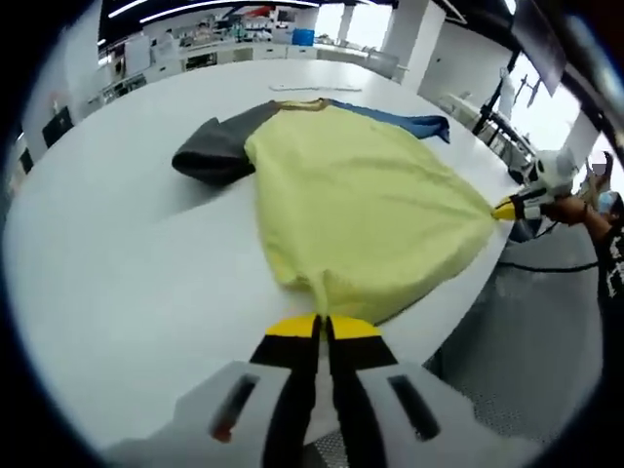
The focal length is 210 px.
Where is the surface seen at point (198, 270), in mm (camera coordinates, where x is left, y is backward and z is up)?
(104, -151, -35)

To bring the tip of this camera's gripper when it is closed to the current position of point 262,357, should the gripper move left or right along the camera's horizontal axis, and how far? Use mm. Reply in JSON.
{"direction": "left", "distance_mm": 20}

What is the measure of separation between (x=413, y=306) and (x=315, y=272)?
3.83 inches

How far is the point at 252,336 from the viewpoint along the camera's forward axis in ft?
0.430

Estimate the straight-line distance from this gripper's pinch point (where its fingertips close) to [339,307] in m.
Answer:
0.016

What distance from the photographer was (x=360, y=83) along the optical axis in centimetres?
62.3

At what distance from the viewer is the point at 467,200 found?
11.14 inches

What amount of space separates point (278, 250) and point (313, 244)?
1.23 inches

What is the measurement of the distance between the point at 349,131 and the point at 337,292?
287 millimetres

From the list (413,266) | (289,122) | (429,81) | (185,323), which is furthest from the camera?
(429,81)

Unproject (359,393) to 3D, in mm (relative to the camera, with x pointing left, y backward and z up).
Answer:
(-13, -50, -53)

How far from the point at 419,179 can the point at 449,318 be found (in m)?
0.204

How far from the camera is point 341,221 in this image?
204 millimetres

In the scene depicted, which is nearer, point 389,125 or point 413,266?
point 413,266

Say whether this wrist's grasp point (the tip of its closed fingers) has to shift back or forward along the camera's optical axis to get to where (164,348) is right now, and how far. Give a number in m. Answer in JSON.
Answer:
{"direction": "back", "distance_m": 0.019}

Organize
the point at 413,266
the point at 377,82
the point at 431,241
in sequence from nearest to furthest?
the point at 413,266
the point at 431,241
the point at 377,82

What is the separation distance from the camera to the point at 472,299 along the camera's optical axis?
7.00 inches

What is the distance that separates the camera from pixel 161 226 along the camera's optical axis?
16.5 centimetres

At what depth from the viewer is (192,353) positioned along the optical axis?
111 mm

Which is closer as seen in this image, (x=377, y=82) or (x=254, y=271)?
(x=254, y=271)

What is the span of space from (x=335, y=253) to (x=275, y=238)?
55mm

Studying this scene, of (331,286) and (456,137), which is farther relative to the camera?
(456,137)

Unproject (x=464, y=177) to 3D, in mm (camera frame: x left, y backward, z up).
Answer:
(-296, -336, 105)

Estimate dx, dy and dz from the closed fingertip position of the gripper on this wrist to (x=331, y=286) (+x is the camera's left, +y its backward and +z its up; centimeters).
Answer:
(-1.1, -1.3, 1.2)

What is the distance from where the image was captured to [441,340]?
147 mm

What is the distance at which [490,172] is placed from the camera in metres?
0.418

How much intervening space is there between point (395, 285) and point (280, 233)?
107 mm
